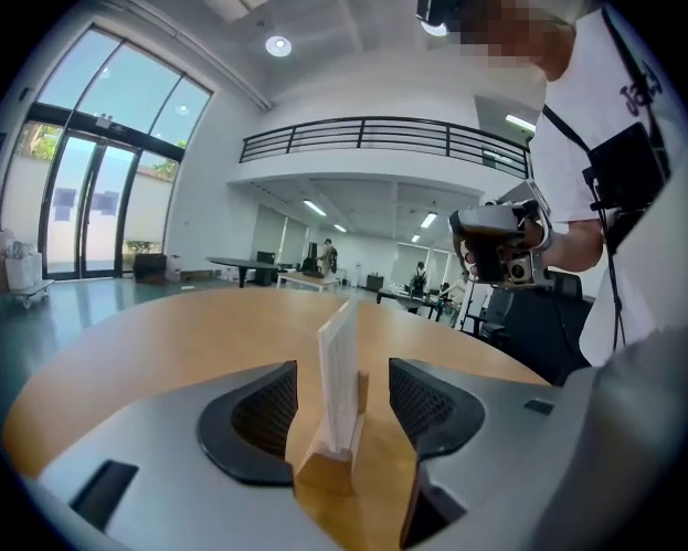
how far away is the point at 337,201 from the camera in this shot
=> The point at 337,201 sits about 175.0 inches away.
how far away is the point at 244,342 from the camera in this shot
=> The point at 244,342 sits about 10.2 inches away.
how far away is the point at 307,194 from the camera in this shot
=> The point at 307,194 sits about 168.9 inches away.
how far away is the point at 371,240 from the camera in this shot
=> The point at 371,240 sits about 212.2 inches away.
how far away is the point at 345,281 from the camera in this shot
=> The point at 345,281 sits about 226.3 inches away.
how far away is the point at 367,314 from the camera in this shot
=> The point at 367,314 sits about 22.3 inches away.
